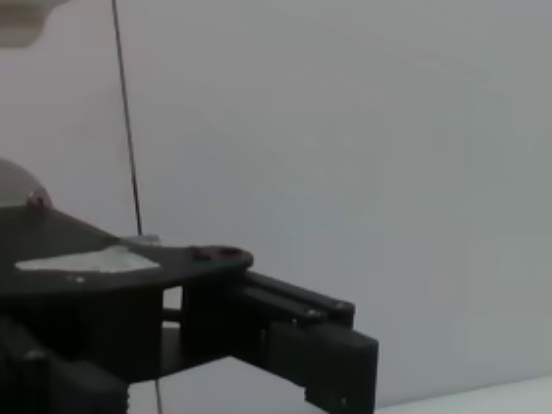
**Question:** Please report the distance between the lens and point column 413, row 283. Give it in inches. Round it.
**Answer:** 37

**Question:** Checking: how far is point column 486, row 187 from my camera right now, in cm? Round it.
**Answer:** 94

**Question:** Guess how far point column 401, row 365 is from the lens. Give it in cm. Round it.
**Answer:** 96

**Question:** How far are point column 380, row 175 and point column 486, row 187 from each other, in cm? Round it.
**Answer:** 9

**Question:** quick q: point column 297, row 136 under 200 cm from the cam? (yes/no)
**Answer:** yes

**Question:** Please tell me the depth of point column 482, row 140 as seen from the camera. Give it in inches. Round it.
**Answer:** 37

